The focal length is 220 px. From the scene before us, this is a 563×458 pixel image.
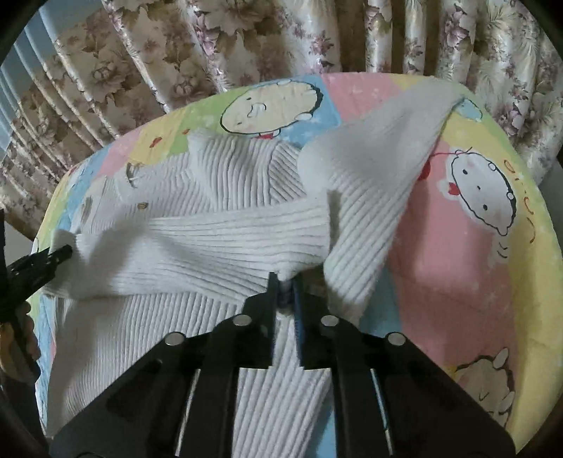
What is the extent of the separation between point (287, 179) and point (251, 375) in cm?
14.8

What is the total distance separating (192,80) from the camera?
49.2 cm

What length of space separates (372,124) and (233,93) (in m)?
0.24

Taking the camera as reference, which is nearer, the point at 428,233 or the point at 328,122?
the point at 428,233

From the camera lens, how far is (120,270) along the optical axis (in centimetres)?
16.4

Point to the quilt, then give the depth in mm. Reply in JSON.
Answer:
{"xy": [457, 247], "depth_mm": 128}

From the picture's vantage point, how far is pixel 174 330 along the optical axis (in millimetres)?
135

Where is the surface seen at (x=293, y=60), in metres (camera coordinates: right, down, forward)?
(0.030, -0.411, 0.427)

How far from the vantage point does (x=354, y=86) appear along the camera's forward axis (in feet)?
0.84

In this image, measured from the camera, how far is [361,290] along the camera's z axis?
105 millimetres

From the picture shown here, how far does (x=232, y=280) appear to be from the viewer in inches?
5.49

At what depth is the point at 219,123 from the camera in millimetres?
269

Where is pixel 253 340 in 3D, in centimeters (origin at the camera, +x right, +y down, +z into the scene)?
(-1.0, 4.3, 7.2)

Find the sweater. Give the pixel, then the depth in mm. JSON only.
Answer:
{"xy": [218, 240], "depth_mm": 155}

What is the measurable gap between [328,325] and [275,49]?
0.59 m

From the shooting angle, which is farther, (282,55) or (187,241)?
(282,55)

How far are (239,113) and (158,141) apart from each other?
0.14 meters

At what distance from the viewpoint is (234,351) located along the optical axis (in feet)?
0.21

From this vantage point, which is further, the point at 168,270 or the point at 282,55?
the point at 282,55
